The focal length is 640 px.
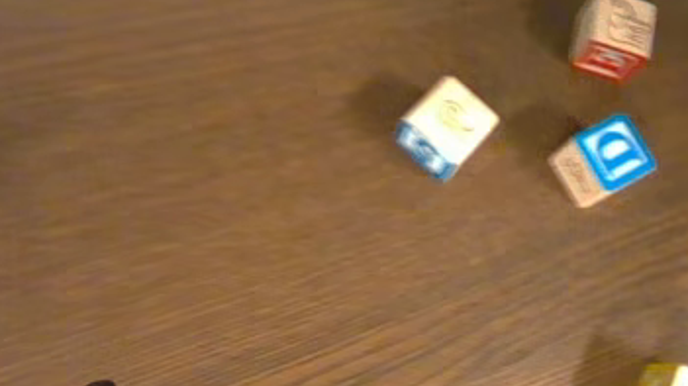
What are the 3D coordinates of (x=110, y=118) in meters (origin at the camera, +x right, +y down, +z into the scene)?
(-0.102, -0.033, 0.302)

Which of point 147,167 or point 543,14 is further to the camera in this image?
point 543,14

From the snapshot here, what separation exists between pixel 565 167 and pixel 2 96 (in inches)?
10.03

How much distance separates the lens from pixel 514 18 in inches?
12.75

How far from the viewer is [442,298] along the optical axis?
0.935ft

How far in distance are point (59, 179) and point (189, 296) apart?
7.6 cm

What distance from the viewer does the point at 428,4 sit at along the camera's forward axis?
1.062 feet

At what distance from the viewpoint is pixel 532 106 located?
31.1cm

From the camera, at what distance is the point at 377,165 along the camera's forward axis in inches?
11.82

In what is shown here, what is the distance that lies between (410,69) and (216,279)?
0.134 metres

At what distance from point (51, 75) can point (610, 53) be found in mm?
259

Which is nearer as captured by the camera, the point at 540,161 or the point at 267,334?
the point at 267,334

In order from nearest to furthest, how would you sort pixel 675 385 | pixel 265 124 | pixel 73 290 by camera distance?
pixel 675 385
pixel 73 290
pixel 265 124

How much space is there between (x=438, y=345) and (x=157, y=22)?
0.653ft

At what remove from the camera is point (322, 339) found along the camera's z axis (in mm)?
279

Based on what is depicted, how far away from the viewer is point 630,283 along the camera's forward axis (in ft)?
0.950

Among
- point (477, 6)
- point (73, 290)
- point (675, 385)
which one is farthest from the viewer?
point (477, 6)

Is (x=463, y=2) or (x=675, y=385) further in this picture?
(x=463, y=2)

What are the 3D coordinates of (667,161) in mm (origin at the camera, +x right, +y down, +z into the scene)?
(166, -16, 307)

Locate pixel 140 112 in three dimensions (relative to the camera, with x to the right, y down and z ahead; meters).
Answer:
(-0.090, -0.036, 0.303)

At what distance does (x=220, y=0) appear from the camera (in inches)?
12.59

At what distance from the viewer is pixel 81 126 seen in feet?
0.987

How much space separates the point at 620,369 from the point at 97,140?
258 mm
